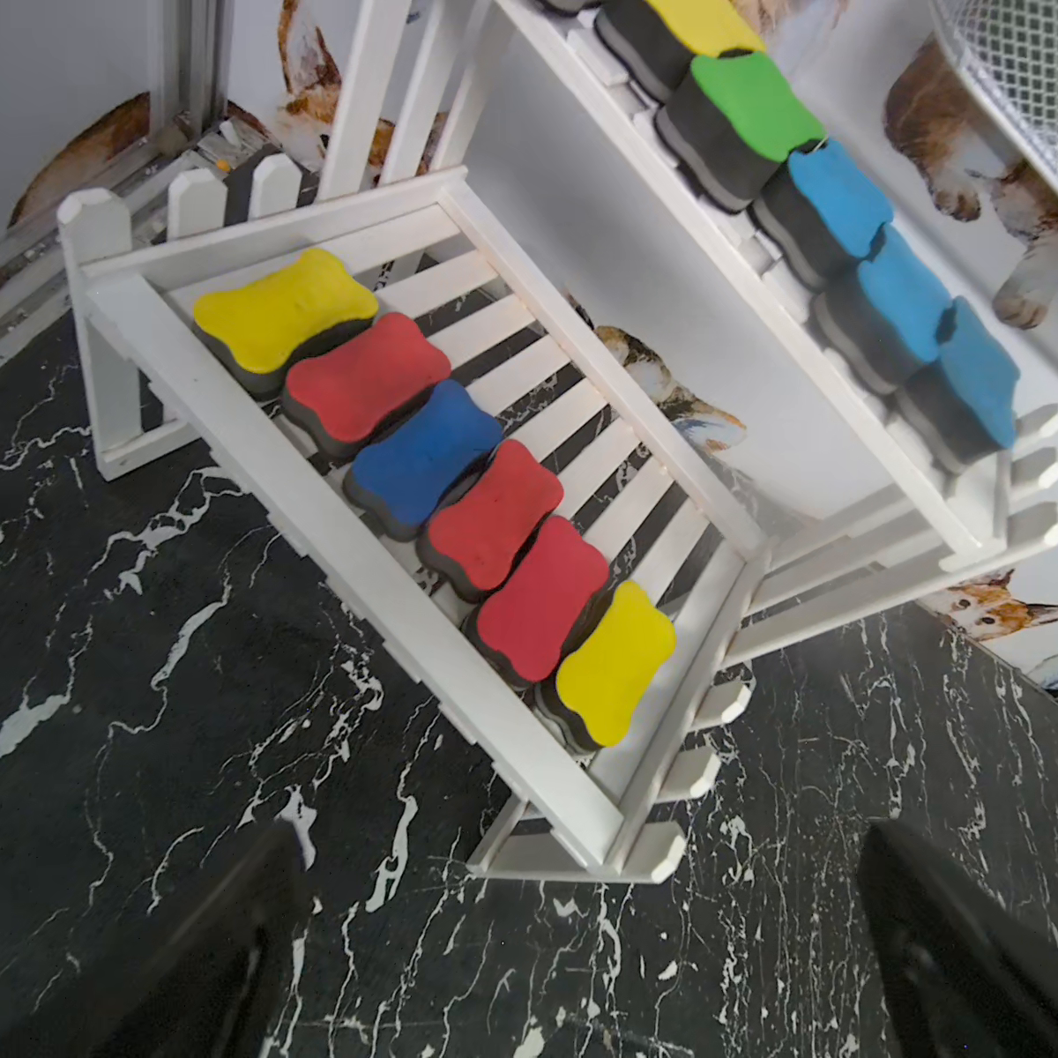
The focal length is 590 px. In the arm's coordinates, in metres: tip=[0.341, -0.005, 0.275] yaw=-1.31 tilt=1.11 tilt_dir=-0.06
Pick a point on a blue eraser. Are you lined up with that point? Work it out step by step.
Blue eraser: pixel (406, 468)
Spot straight below the gripper: (288, 885)
Gap right in the image ~ -0.014 m (measured in the arm's xy plane; from this camera angle, the point appears right of the landing spot)
Gap up in the image ~ 0.133 m
Image right, in the arm's axes = (cos(yaw), sin(yaw)) = (cos(-1.31), sin(-1.31)) = (0.258, -0.966)
Image up, in the arm's axes = (-sin(yaw), cos(yaw)) = (0.966, 0.258)
Move = gap right * image right + gap up * image up = -0.014 * (0.258, -0.966) + 0.133 * (0.966, 0.258) = (0.125, 0.048) m
Target = tip + move = (0.341, -0.005) + (0.125, 0.048) = (0.466, 0.043) m
Distance to move = sqrt(0.125**2 + 0.048**2) = 0.134 m
Lined up (within 0.02 m)? 0.134 >= 0.02, so no
